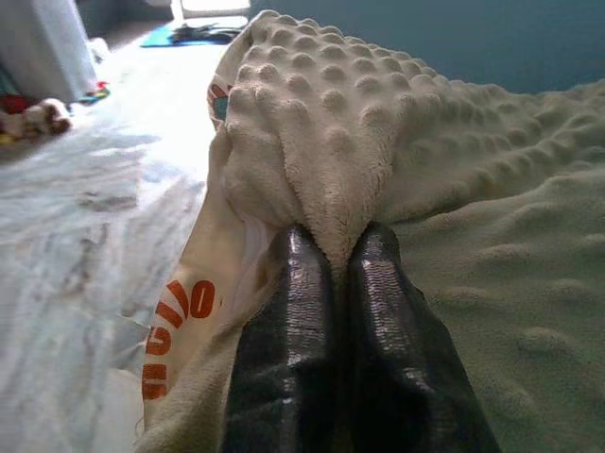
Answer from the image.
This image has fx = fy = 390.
Query: How much extra depth does the surface at (18,290) have over the surface at (287,159), in cm?
Result: About 85.5 centimetres.
Query: Depth order question: does the surface at (112,259) come after the surface at (403,78) going away from the camera?
Result: Yes.
Query: What's the camera's distance to the surface at (212,187), in cm?
Result: About 15.0 centimetres.
Query: Depth to the surface at (300,195), please. In cm, please.
Result: About 9.5 centimetres.
Query: What's the depth of the surface at (281,62) in this frame, in cm?
Result: About 16.2 centimetres.
